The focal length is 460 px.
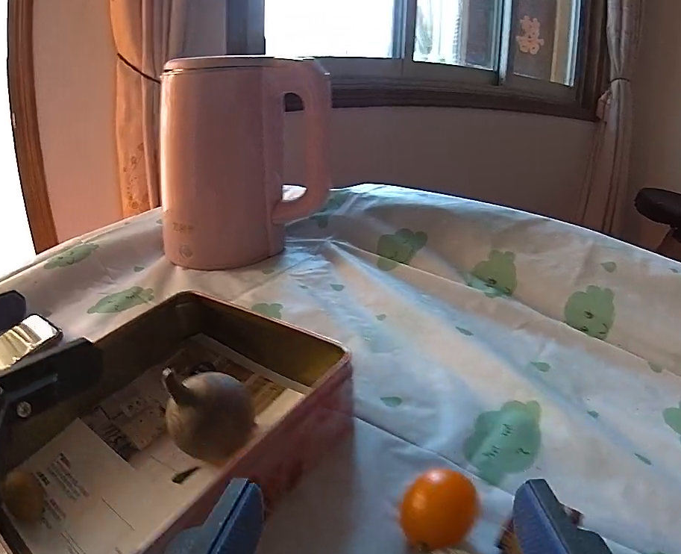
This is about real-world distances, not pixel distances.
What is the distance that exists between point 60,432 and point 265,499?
0.514 feet

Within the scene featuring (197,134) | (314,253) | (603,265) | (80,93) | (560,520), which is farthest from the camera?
(80,93)

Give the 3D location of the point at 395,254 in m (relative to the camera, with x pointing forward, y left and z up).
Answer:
(0.435, -0.052, 0.021)

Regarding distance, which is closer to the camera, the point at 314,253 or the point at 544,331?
the point at 544,331

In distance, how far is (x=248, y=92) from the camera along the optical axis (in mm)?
400

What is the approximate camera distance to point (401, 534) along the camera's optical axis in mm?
185

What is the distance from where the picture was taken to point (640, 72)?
1.901m

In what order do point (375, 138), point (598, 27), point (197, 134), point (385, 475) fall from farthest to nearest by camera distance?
point (598, 27) → point (375, 138) → point (197, 134) → point (385, 475)

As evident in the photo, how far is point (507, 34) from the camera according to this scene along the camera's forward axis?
1.571 metres

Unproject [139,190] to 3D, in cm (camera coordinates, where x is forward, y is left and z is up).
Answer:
(97.5, 46.0, 21.3)

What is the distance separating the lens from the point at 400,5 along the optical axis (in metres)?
1.322

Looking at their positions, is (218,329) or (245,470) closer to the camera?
(245,470)

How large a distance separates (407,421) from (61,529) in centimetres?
20.9

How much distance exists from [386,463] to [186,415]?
0.108 m

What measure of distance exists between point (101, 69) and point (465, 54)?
1.291 meters

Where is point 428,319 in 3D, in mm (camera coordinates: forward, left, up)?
(347, -67, -32)

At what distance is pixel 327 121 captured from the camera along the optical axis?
16.48 inches

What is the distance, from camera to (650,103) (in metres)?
1.908

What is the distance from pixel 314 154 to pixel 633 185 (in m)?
2.352

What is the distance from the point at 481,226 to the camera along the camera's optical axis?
1.375ft

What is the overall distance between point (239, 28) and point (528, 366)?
3.616ft

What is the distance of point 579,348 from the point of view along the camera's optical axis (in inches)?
12.48

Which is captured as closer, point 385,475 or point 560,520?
point 560,520
